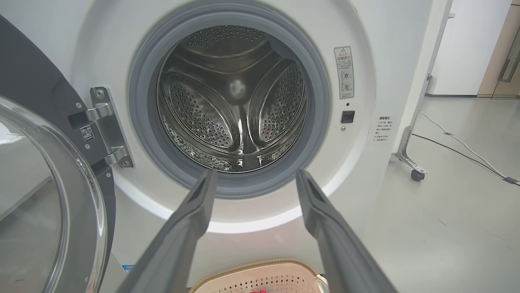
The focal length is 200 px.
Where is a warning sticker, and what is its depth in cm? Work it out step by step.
Position in the image: (342, 52)
Endpoints: (342, 47), (348, 97)
Size in pixels = sqrt((348 - 342)**2 + (97 - 47)**2) = 50 px
Physical size ~ 6.9 cm
Depth = focal length * physical size / size in pixels = 200 * 6.9 / 50 = 27.6 cm
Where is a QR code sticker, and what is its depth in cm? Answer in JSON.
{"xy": [87, 132], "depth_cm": 25.8}
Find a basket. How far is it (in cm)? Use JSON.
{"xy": [237, 282], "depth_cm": 42.3}
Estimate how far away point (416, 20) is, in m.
0.241
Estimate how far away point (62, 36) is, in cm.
23.4
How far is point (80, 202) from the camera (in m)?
0.207
